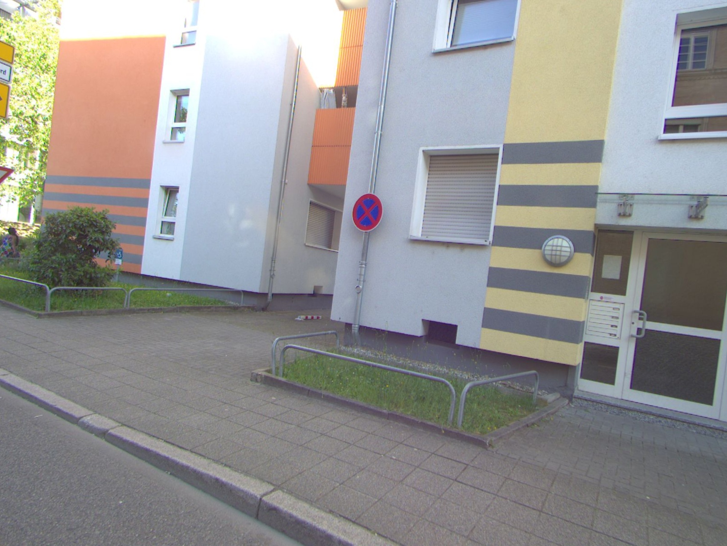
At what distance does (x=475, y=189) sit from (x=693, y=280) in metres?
3.80

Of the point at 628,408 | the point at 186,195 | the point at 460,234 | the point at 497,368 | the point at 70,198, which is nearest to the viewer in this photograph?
the point at 628,408

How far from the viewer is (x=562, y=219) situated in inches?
230

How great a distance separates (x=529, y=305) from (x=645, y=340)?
4.71 ft

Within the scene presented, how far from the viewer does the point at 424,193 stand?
7109mm

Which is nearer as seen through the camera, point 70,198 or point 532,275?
point 532,275

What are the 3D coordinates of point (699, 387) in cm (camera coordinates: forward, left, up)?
(529, -404, -132)

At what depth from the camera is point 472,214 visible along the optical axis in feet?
22.1

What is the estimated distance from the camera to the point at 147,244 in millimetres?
13805

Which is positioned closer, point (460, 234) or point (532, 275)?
point (532, 275)

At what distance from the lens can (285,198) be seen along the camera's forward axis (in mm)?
12483

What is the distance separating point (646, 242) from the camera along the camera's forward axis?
572 centimetres

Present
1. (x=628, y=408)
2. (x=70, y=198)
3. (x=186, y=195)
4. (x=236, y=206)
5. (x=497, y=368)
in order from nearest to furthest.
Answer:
1. (x=628, y=408)
2. (x=497, y=368)
3. (x=236, y=206)
4. (x=186, y=195)
5. (x=70, y=198)

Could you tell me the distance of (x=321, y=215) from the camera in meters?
14.8

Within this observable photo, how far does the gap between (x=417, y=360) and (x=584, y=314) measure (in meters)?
2.48

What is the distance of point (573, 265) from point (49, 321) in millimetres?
8424

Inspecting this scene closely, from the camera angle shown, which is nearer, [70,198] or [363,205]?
[363,205]

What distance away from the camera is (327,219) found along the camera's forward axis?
15125mm

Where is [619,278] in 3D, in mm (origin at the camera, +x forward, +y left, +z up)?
(5848, -3372, -75)

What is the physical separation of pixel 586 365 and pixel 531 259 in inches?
61.4

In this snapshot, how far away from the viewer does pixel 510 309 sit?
612 centimetres

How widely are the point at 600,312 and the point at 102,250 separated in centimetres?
939

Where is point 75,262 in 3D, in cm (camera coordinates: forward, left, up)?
(939, 596, 20)
